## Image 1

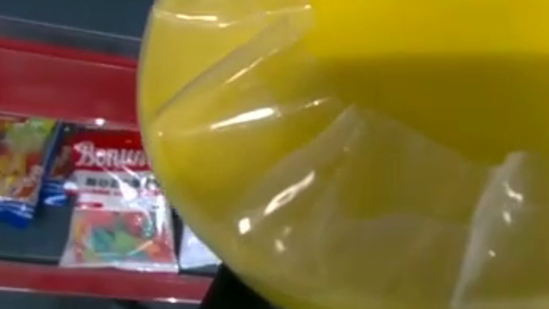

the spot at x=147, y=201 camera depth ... 64 cm
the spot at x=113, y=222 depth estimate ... 63 cm
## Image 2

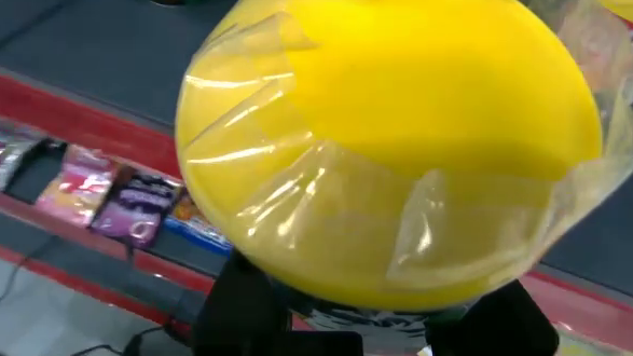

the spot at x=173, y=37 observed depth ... 36 cm
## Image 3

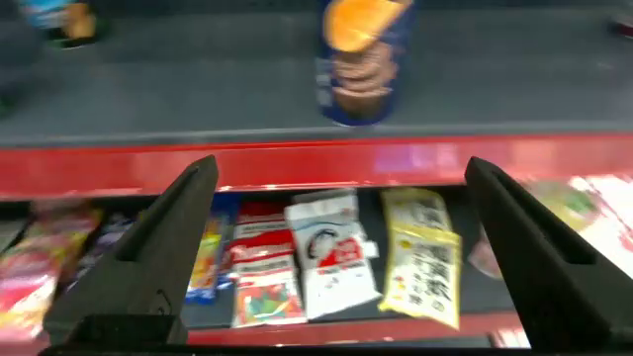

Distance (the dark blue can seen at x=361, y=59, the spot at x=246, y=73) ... 15 cm
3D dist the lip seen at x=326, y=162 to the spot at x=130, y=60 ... 27 cm
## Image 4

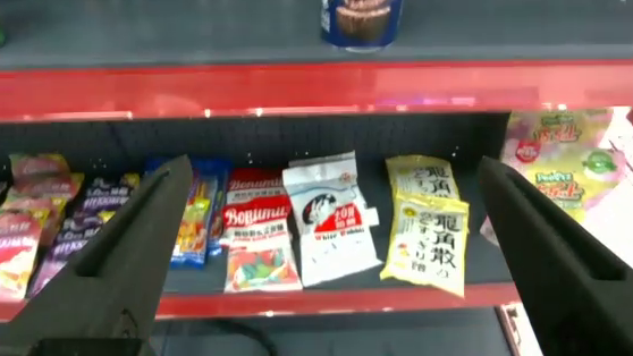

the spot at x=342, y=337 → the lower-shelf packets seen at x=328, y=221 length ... 43 cm
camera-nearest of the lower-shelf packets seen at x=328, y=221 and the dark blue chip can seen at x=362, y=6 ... The dark blue chip can
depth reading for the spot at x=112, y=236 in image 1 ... 63 cm
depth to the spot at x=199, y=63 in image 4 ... 30 cm
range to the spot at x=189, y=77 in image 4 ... 30 cm
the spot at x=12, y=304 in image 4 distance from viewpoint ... 59 cm
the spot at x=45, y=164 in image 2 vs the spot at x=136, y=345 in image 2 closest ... The spot at x=45, y=164 in image 2
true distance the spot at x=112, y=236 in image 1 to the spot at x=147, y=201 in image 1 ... 5 cm
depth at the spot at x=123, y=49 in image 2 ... 34 cm
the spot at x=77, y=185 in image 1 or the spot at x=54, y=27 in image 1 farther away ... The spot at x=77, y=185 in image 1
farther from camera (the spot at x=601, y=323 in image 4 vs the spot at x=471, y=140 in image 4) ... The spot at x=471, y=140 in image 4
